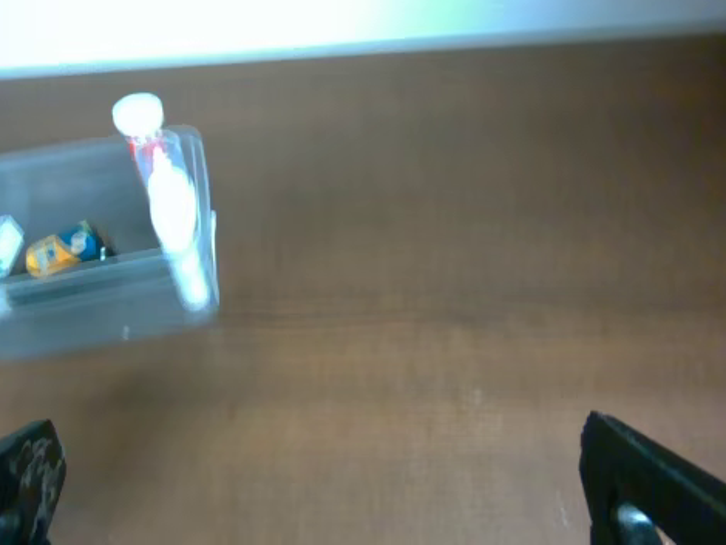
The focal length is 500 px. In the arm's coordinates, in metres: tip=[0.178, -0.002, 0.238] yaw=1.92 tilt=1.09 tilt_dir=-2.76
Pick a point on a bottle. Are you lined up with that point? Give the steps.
Bottle: at (139, 113)
Where the gripper would land if lowered vertically: below the picture
Error right in the picture ≈ -0.122 m
Error up in the picture ≈ 0.268 m
Picture right, in the arm's axes = (cos(yaw), sin(yaw)) = (cos(1.92), sin(1.92)) = (-0.342, 0.940)
Picture up, in the arm's axes = (-sin(yaw), cos(yaw)) = (-0.940, -0.342)
Move = error right × picture right + error up × picture up = -0.122 × (-0.342, 0.940) + 0.268 × (-0.940, -0.342) = (-0.210, -0.206) m
Goal = tip + move = (0.178, -0.002) + (-0.210, -0.206) = (-0.032, -0.208) m
Length of the move = √((-0.210)² + (-0.206)²) = 0.294 m
Lined up (within 0.02 m)? 0.294 ≥ 0.02, so no
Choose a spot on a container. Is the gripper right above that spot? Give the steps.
Container: at (19, 320)
Where the gripper would land if lowered vertically: below the picture
Error right in the picture ≈ -0.213 m
Error up in the picture ≈ 0.154 m
Picture right, in the arm's axes = (cos(yaw), sin(yaw)) = (cos(1.92), sin(1.92)) = (-0.342, 0.940)
Picture up, in the arm's axes = (-sin(yaw), cos(yaw)) = (-0.940, -0.342)
Move = error right × picture right + error up × picture up = -0.213 × (-0.342, 0.940) + 0.154 × (-0.940, -0.342) = (-0.072, -0.253) m
Goal = tip + move = (0.178, -0.002) + (-0.072, -0.253) = (0.106, -0.255) m
Length of the move = √((-0.072)² + (-0.253)²) = 0.263 m
Lined up (within 0.02 m)? 0.263 ≥ 0.02, so no
